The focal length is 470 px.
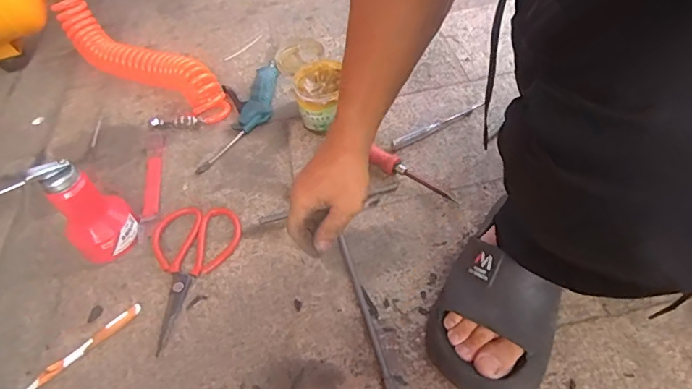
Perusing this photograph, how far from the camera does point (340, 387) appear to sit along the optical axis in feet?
1.54

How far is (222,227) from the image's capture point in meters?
0.61

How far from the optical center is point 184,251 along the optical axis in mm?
582

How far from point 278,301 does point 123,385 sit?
0.588 feet

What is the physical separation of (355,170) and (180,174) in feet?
1.12

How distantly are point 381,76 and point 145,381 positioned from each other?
0.39 meters

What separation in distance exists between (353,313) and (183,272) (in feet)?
0.69

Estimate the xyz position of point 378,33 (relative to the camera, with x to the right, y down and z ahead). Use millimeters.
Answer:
(27, -133, 391)

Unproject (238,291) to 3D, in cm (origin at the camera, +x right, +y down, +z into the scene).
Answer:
(-12.5, 11.2, 54.7)

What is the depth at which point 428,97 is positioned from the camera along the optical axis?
72.2 centimetres

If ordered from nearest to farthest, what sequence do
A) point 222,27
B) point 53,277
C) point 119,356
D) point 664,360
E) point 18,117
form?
point 664,360 < point 119,356 < point 53,277 < point 18,117 < point 222,27

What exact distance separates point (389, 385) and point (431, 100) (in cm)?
43.2

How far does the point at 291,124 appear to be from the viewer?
717 millimetres

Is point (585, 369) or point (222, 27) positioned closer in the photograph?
point (585, 369)

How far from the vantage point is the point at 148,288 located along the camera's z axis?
0.56 metres

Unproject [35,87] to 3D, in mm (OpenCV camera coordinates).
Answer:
(-546, -189, 829)

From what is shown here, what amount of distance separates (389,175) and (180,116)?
342 mm

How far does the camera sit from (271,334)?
1.674ft

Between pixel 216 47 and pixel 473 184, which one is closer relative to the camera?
pixel 473 184

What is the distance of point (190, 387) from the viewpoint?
483 millimetres

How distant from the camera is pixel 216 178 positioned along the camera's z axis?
66.1 cm

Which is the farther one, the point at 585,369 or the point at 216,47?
the point at 216,47

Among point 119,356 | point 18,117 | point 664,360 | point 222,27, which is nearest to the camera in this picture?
point 664,360
